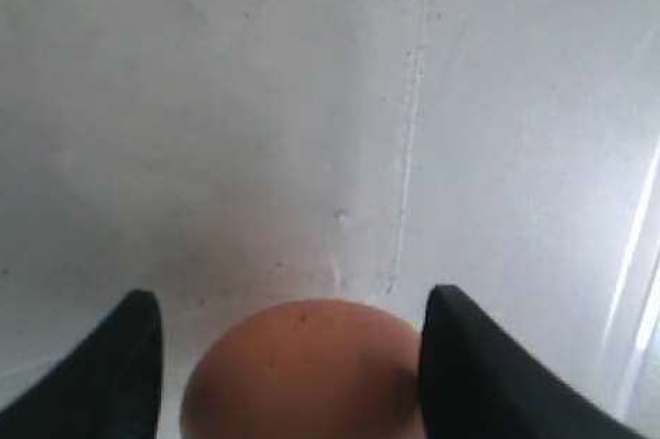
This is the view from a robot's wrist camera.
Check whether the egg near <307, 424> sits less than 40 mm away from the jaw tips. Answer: yes
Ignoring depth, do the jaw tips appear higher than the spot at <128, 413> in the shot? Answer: yes
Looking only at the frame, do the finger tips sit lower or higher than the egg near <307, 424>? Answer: higher
